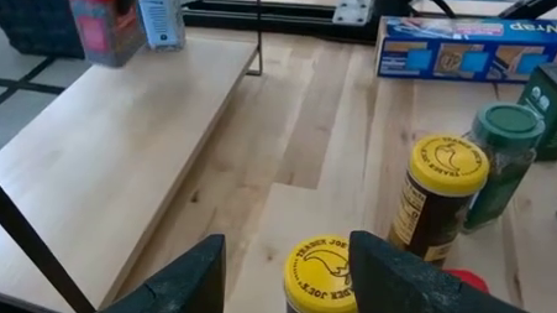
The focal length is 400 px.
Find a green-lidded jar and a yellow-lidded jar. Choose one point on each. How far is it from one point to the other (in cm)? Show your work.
Green-lidded jar: at (506, 132), depth ≈ 28.4 cm
Yellow-lidded jar: at (448, 162), depth ≈ 26.2 cm
Gap across the image ≈ 5.8 cm
Depth gap = 28.4 − 26.2 = 2.2 cm
Distance = √(gap across the image² + depth gap²) = √(5.8² + 2.2²) = 6.2 cm
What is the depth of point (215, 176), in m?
0.427
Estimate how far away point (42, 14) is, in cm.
248.6
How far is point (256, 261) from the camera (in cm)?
34.7
